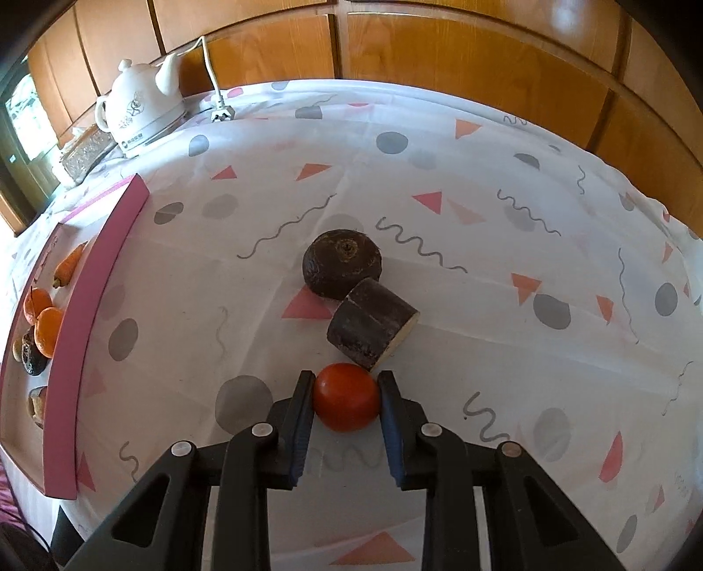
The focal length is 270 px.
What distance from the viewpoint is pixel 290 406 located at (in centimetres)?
9.0

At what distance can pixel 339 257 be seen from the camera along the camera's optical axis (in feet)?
0.450

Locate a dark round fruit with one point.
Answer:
(342, 264)

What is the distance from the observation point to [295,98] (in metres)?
0.303

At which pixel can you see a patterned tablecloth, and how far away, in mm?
[440, 145], 215 mm

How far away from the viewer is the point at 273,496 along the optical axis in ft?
0.318

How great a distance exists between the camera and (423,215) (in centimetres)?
18.2

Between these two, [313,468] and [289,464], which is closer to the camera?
[289,464]

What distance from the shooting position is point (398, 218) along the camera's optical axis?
180 mm

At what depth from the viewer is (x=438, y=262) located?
6.31 inches

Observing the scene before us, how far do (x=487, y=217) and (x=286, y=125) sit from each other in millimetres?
218

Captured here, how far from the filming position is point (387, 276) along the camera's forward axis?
6.15 inches

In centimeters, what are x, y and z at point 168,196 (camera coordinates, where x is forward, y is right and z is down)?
(20.7, -17.3, -10.8)

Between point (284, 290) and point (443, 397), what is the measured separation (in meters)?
0.103

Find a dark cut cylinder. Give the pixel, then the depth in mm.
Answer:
[371,330], 107 mm

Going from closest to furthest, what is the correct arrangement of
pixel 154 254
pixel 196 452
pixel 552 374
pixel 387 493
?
pixel 196 452 < pixel 387 493 < pixel 552 374 < pixel 154 254

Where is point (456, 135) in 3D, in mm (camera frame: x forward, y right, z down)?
(207, 107, -166)

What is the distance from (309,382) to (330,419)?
17 millimetres

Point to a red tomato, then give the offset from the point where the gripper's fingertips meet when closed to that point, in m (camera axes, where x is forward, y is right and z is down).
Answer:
(346, 402), offset (-0.029, -0.001, 0.000)

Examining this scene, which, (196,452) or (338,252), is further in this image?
(338,252)
